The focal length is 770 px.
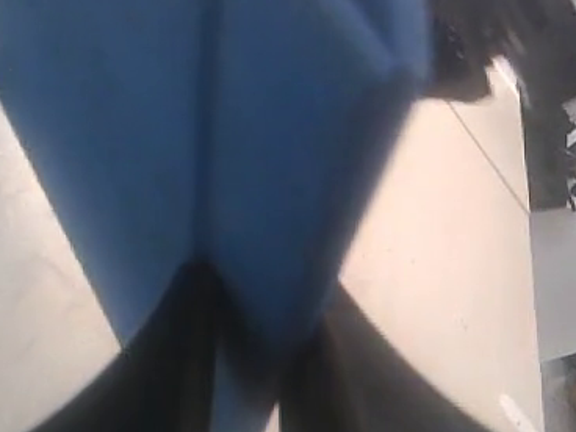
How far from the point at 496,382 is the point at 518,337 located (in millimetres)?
83

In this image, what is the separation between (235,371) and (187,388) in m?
0.04

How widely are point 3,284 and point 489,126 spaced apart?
2.167 feet

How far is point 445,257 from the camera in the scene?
538 mm

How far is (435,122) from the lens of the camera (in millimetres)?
670

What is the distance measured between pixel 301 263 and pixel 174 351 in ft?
0.06

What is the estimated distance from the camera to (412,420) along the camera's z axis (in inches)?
3.00

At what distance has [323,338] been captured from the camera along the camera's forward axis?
0.306ft

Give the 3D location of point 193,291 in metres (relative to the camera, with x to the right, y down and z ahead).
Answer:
(-0.013, 0.010, 0.105)

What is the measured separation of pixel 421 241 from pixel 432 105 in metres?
0.21

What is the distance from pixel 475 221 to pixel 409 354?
0.742 feet

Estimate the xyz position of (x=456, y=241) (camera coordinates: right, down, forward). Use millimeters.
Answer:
(122, 18, 570)

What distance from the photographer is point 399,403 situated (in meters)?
0.08

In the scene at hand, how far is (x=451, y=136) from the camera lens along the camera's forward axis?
68.3 cm

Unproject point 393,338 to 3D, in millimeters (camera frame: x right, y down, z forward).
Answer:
(56, 65, 420)

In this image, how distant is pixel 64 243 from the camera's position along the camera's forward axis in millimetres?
256

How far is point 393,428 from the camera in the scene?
0.244 feet

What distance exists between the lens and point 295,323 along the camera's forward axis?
9.4 centimetres
